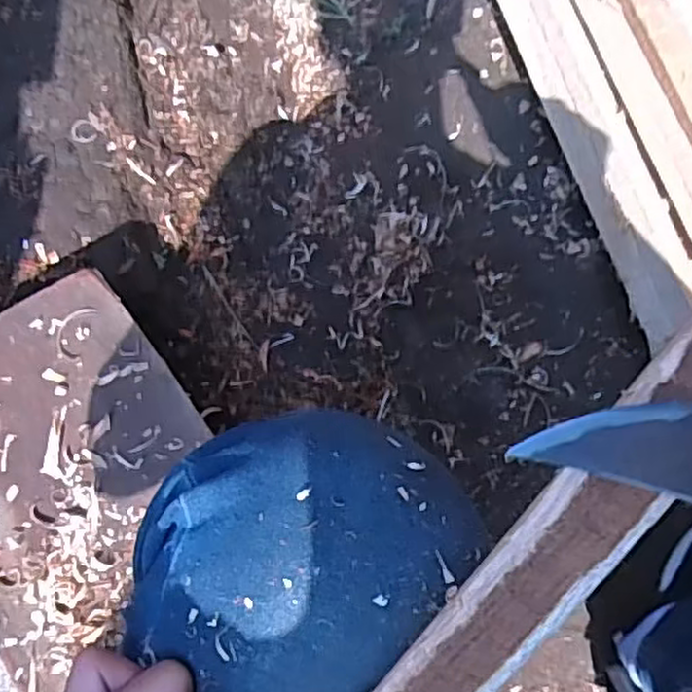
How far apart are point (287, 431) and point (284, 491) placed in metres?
0.03

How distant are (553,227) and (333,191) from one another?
0.934 ft

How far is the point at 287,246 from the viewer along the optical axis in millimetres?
976

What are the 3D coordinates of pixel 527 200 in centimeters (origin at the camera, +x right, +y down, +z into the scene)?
(20.9, -16.8, 89.7)

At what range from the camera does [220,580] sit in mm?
239

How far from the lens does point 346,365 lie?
93.3cm

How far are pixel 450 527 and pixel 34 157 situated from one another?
0.81 meters

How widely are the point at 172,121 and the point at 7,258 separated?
0.29m

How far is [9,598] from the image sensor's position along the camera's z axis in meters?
0.65

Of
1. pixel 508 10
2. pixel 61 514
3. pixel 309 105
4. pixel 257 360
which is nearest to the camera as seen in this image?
pixel 61 514

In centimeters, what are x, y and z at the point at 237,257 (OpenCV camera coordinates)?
(-14.5, -11.6, 95.6)

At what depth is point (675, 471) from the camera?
177 mm

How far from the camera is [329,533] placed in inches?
9.16

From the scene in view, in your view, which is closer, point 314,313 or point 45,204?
point 45,204

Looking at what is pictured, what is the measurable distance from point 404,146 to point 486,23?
0.549 ft

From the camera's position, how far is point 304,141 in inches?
39.77

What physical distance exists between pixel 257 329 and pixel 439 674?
76.0cm

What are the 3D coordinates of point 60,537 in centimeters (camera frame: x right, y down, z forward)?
(-27.9, 18.7, 66.4)

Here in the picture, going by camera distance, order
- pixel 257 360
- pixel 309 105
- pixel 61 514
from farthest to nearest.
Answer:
1. pixel 309 105
2. pixel 257 360
3. pixel 61 514

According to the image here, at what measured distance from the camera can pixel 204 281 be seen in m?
0.93

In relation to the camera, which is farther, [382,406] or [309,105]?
[309,105]

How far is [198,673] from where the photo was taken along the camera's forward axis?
0.24m

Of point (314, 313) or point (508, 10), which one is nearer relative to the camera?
point (508, 10)
